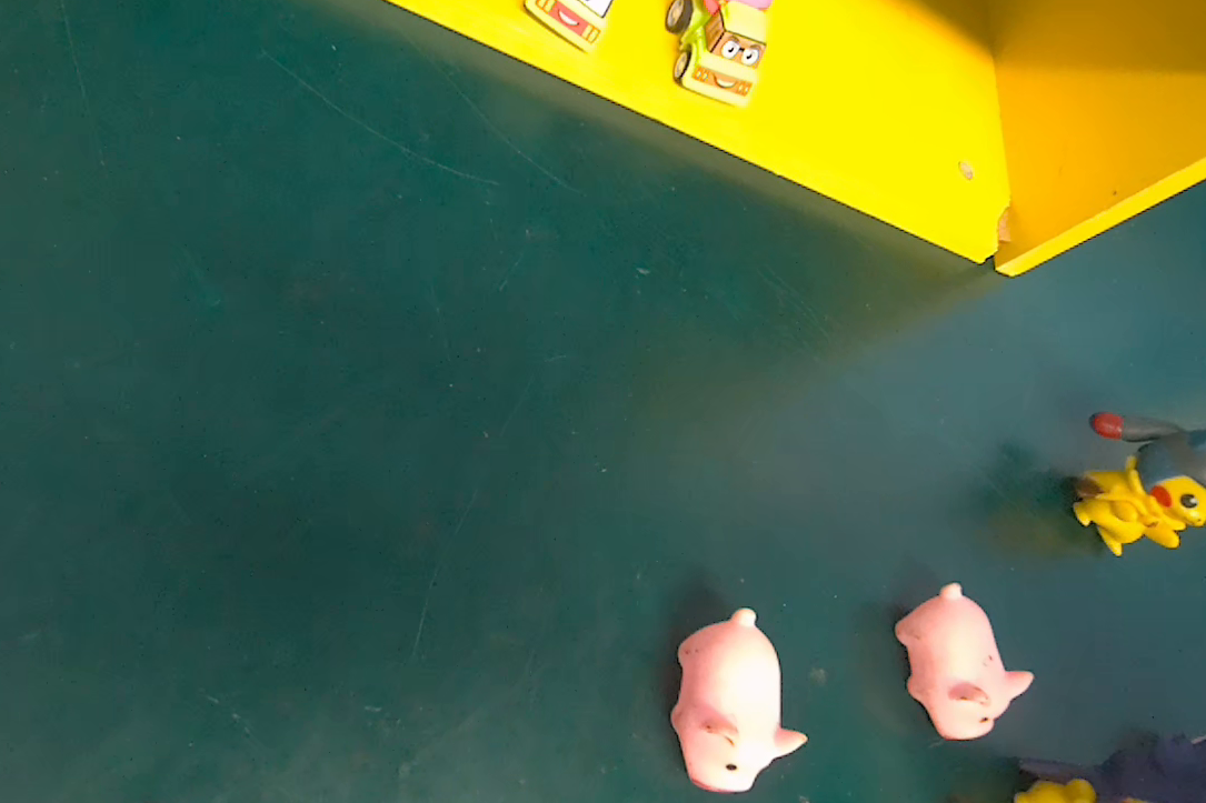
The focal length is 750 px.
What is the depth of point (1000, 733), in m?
0.282
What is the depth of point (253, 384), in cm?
21.0
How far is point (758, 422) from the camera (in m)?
0.277
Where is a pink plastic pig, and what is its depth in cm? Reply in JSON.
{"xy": [728, 711], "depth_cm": 21.6}
